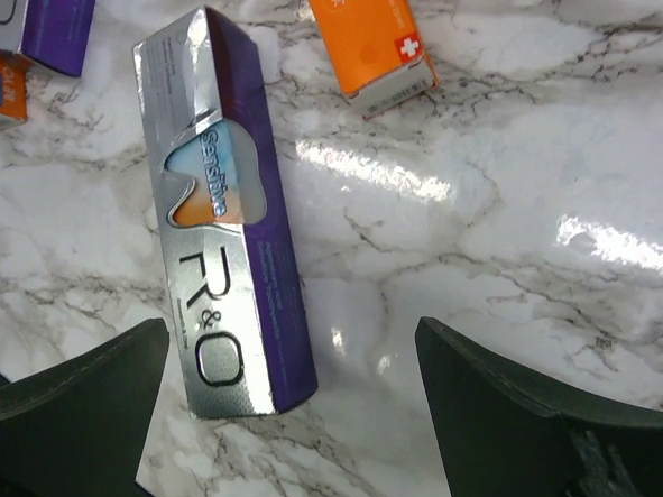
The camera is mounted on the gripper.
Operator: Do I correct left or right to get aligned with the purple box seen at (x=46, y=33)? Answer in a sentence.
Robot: In this image, the purple box seen at (x=46, y=33) sits on the gripper's left.
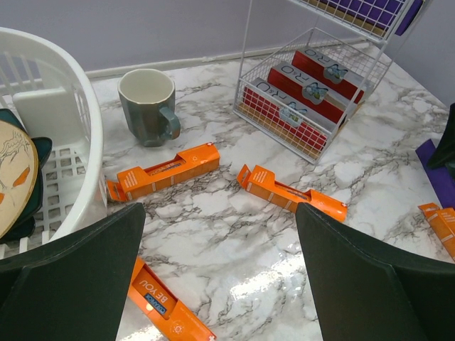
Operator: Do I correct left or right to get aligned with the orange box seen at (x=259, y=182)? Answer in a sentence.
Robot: In this image, the orange box seen at (x=259, y=182) sits on the gripper's right.
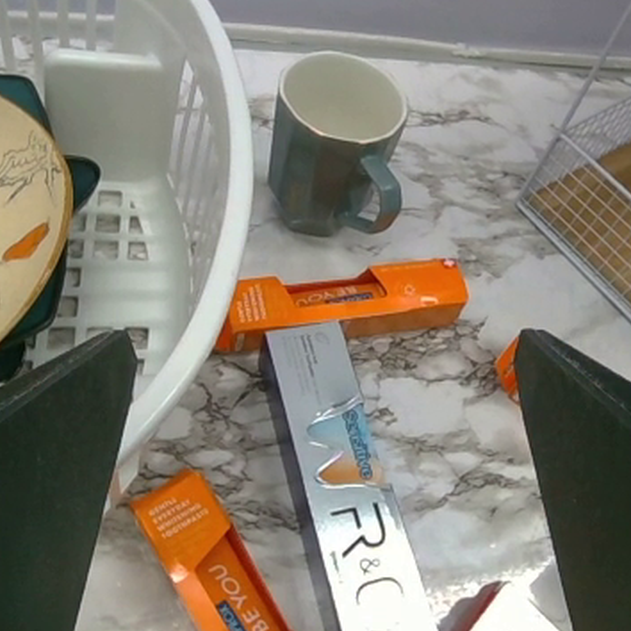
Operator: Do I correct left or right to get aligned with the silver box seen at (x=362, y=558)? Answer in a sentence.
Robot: In this image, the silver box seen at (x=362, y=558) sits on the gripper's right.
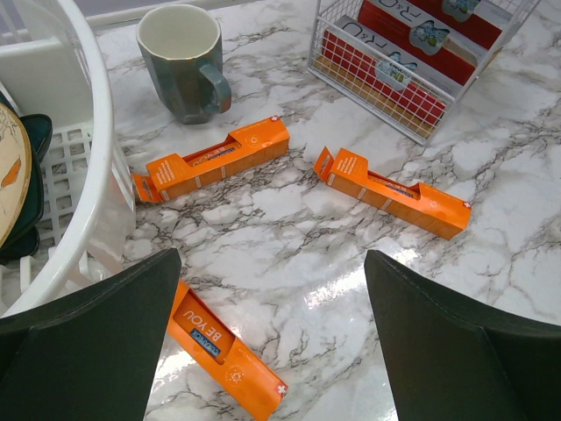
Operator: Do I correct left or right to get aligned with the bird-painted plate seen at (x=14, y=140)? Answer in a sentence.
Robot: In this image, the bird-painted plate seen at (x=14, y=140) sits on the gripper's left.
